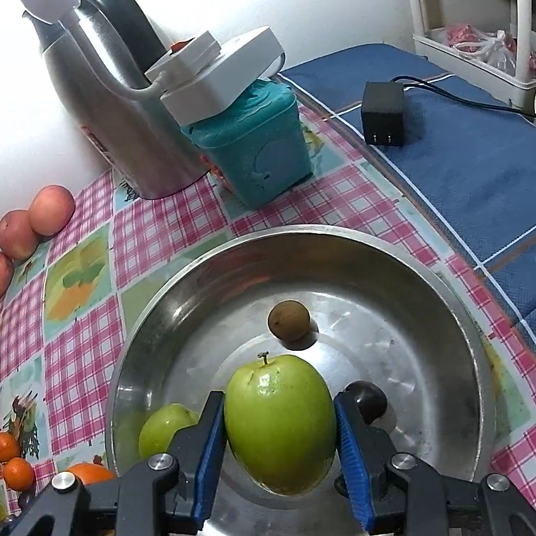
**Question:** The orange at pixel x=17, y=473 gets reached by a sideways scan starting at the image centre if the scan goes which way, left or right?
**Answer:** left

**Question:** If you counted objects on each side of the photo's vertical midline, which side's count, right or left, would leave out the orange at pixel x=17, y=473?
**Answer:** right

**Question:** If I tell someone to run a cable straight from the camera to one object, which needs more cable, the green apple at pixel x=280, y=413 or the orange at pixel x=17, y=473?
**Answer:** the orange

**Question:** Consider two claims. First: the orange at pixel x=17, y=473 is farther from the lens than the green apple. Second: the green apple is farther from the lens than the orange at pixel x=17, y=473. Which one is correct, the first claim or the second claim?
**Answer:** the first claim

